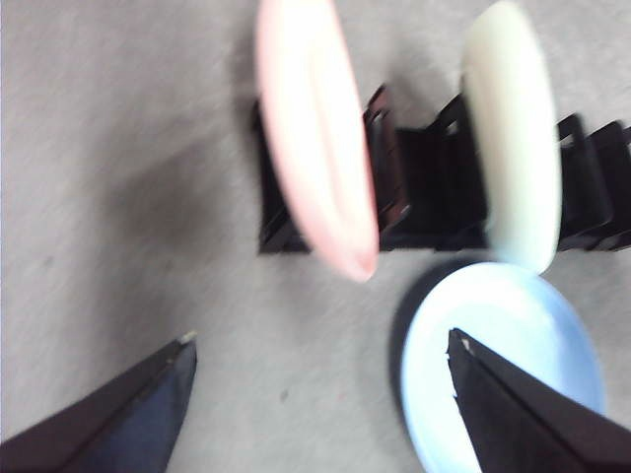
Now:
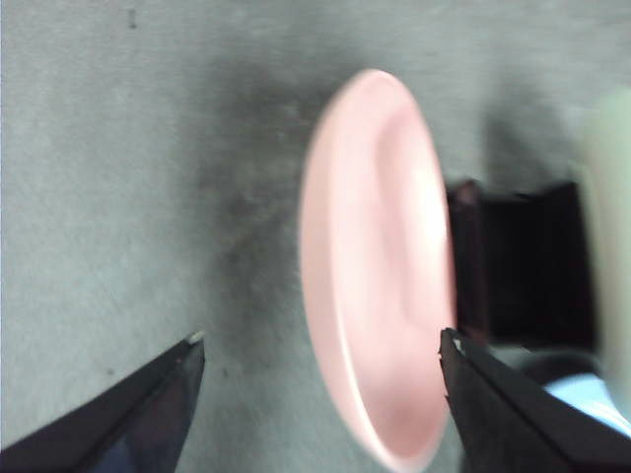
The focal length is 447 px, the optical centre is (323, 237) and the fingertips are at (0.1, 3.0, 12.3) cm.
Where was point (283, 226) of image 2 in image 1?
[221, 138]
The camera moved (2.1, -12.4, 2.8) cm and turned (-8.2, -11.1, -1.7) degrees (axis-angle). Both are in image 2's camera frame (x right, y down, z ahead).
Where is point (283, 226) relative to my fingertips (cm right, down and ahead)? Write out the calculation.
Same point in image 1: (221, 138)
Lens distortion: small
Corrected for the turn = (221, 138) rotated by (8.2, 11.1, 1.7) degrees = (311, 70)
Shift in y = 70 - 226 = -156 px
Pixels from centre = 70 - 237 = -167 px
Depth = (focal length × move down - pixels from centre × move ahead) / shift = (447 × (-12.4) - (-167) × 2.8) / (-156) = (-5542.8 - (-467.6)) / (-156) = -5075.2 / (-156) = 32.5 cm
Right of the camera = (x - centre x) × depth / focal length = (283 - 323) × 32.5 / 447 = -2.9 cm
Down from the camera = (y - centre y) × depth / focal length = (226 - 237) × 32.5 / 447 = -0.8 cm
From the fingertips = (right, down, depth) - fingertips = (-2.9, -0.8, 32.5) - (0.1, 3.0, 12.3) = (-3.0, -3.8, 20.2) cm
Would closing now pinch that exact spot? no
